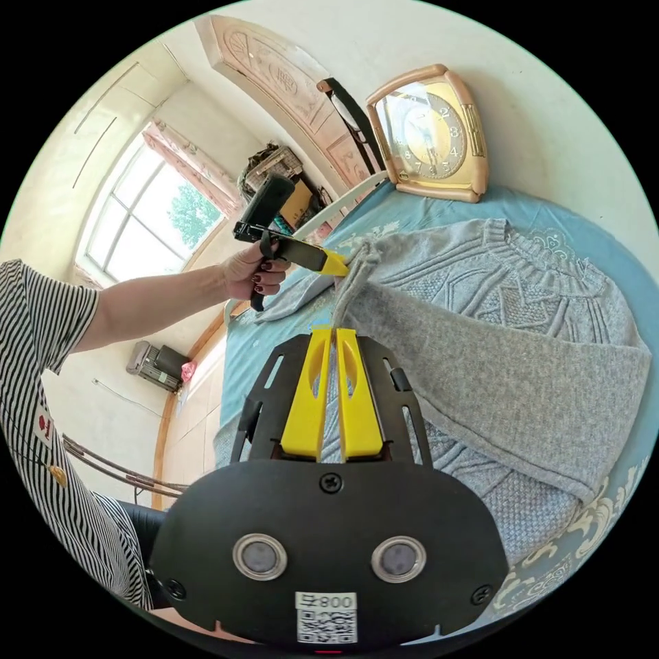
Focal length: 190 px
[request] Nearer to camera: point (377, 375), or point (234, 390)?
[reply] point (377, 375)
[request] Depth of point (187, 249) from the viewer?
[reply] 88.2 in
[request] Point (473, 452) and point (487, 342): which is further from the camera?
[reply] point (487, 342)
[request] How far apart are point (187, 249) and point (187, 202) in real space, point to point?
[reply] 27.8 in
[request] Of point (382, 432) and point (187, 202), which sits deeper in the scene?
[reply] point (187, 202)
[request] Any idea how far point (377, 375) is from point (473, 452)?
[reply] 6.4 in
